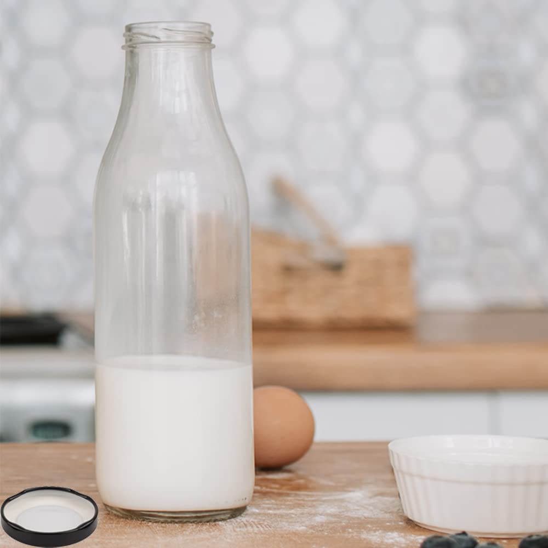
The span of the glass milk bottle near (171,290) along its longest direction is 10.1 inches.
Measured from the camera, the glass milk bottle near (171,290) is 27.9 inches away.
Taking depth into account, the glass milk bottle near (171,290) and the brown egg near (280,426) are 5.8 inches apart.
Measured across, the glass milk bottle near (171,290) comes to 3.0 inches.
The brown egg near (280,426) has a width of 1.9 inches.
